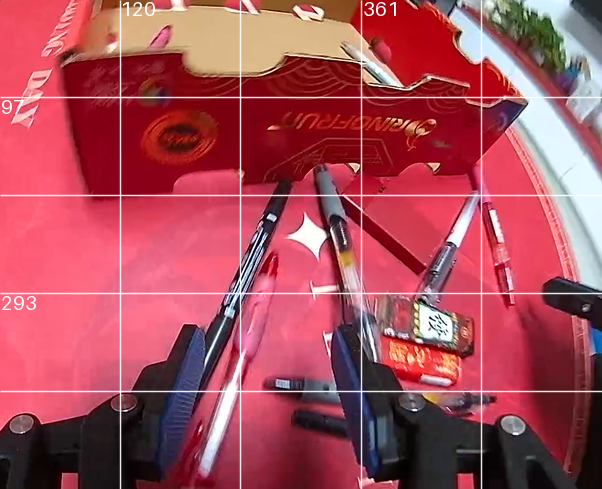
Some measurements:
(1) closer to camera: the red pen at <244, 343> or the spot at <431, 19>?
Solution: The red pen at <244, 343>.
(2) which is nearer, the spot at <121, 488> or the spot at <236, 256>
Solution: The spot at <121, 488>.
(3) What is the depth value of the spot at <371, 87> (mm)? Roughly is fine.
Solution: Approx. 156mm.
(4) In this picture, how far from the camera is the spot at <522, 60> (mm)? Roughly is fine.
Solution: Approx. 1274mm.
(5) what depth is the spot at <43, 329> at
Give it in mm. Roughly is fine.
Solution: Approx. 122mm.
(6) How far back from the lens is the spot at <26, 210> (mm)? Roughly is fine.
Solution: Approx. 143mm.
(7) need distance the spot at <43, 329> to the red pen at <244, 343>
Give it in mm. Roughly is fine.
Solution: Approx. 91mm.
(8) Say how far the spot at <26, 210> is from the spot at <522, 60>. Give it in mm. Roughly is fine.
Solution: Approx. 1854mm.
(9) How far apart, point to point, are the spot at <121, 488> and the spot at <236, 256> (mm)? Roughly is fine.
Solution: Approx. 131mm.
